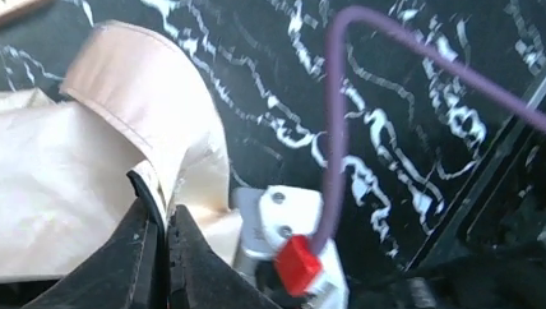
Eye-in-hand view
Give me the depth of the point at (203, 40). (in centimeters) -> 34.7cm
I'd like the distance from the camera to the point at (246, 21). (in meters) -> 0.363m
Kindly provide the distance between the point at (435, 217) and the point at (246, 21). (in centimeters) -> 22.2cm
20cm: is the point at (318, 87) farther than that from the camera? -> yep
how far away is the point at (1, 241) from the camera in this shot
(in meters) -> 0.189m
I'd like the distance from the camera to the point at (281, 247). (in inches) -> 9.8in
